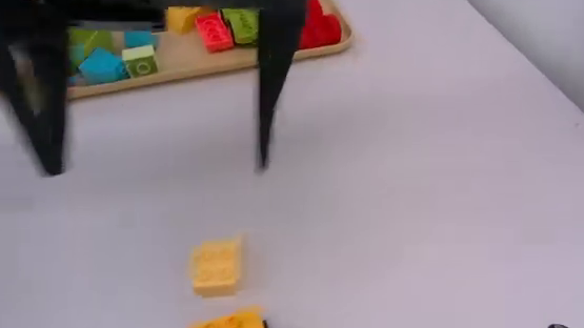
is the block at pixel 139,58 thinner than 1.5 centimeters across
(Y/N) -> N
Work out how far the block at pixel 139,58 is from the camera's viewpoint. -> about 17.2 inches
